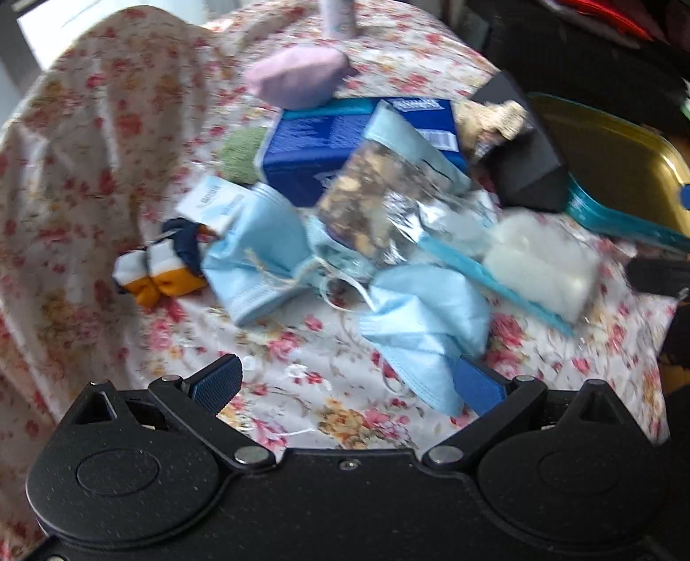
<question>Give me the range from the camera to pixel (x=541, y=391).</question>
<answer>Depth: 8.0 cm.</answer>
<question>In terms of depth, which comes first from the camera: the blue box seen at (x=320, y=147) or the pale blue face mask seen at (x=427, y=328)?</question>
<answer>The pale blue face mask is closer to the camera.</answer>
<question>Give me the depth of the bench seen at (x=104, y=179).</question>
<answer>It's about 24.5 cm away.</answer>
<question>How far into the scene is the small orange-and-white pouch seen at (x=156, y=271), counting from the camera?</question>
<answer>21.5 cm or so.</answer>
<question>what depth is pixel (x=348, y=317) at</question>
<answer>22.1 cm.</answer>
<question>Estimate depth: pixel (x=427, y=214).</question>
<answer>It's 18.3 cm away.</answer>
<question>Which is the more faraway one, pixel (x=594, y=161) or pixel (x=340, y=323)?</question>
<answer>Pixel (x=594, y=161) is farther.</answer>
